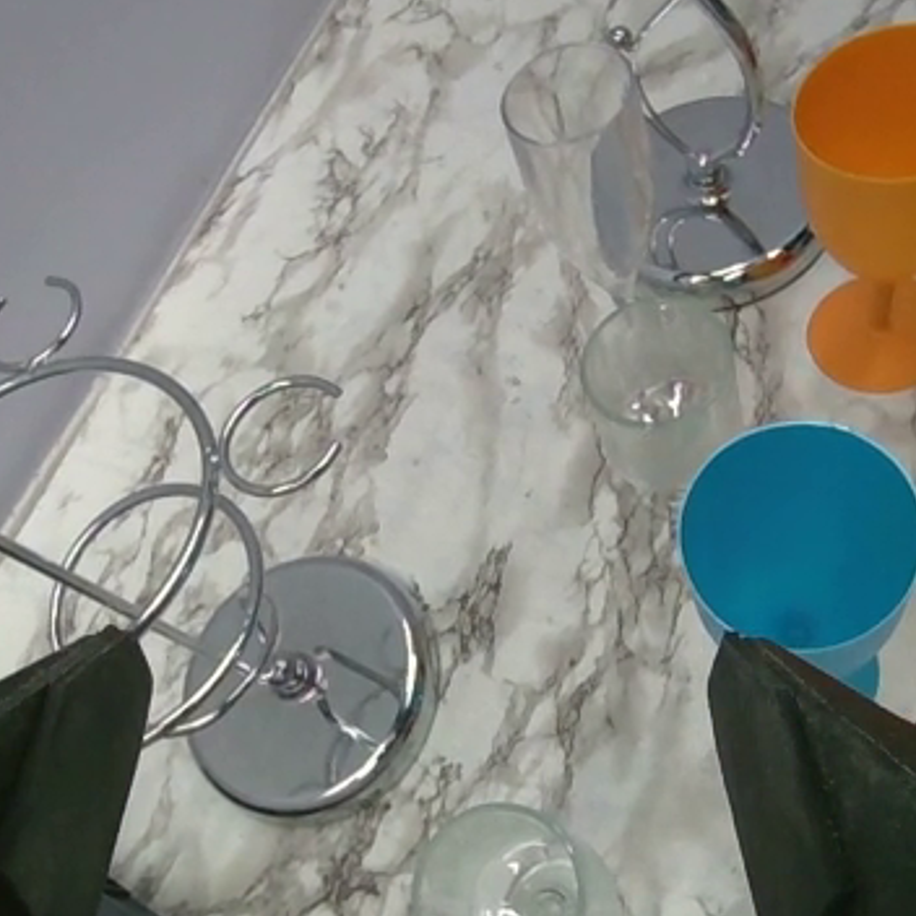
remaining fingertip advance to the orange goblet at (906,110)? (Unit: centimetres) 34.5 cm.
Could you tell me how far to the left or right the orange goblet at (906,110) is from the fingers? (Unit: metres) Right: 0.198 m.
